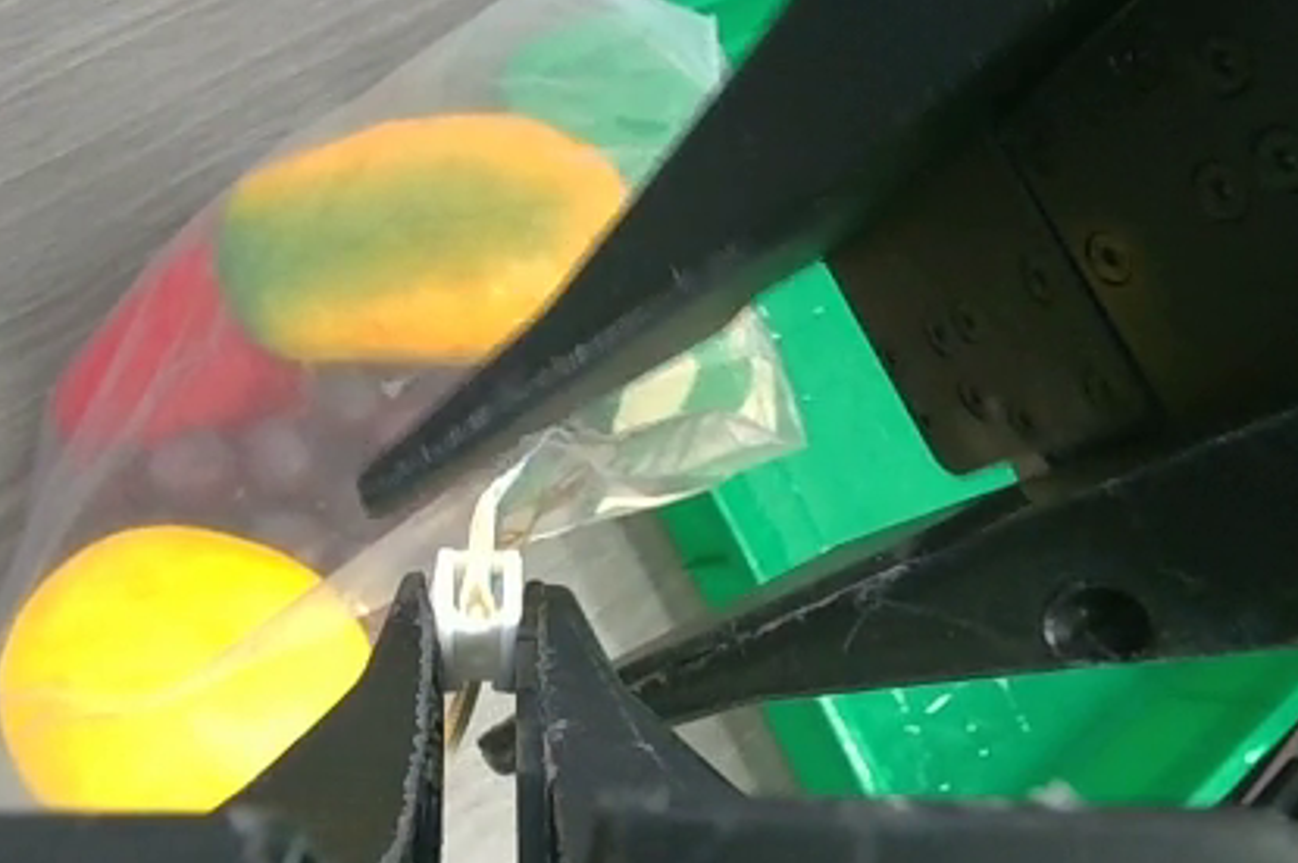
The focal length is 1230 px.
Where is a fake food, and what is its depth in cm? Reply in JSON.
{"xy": [145, 670], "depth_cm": 23.4}
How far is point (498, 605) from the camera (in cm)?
13.6
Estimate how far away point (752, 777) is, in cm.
46.3
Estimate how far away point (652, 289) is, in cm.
13.4
